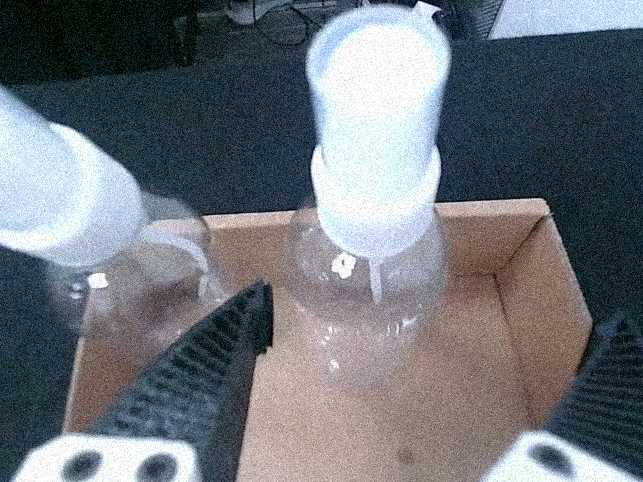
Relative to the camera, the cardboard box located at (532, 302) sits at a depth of 6.7 in.
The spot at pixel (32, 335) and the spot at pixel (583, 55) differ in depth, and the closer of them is the spot at pixel (32, 335).
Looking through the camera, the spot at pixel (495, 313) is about 7.5 in away.
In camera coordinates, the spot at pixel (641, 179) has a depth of 8.8 in.
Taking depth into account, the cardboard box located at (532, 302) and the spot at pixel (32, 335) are 8.2 in apart.
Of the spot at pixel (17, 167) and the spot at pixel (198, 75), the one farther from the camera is the spot at pixel (198, 75).
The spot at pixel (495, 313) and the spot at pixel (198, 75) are 8.1 in apart.
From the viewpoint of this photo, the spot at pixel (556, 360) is 6.3 in away.
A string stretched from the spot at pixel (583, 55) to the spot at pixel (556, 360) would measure 7.5 in.
